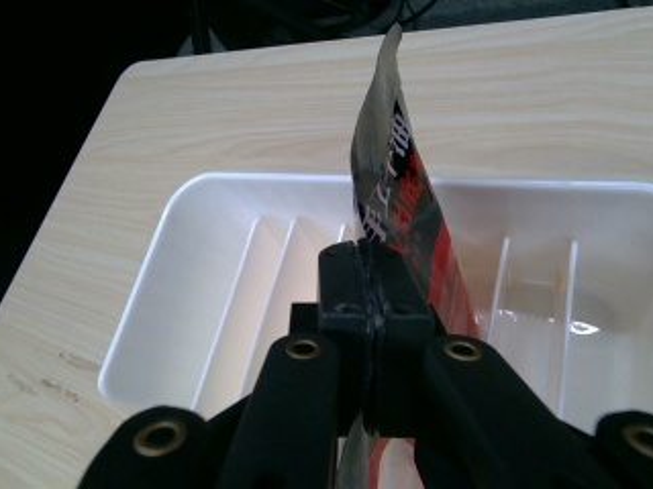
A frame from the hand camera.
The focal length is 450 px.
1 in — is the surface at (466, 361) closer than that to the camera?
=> nope
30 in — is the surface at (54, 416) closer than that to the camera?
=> yep
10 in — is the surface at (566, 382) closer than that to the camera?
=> yep
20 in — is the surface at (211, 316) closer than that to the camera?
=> yep
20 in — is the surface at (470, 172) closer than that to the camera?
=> yep
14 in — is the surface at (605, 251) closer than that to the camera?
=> yep
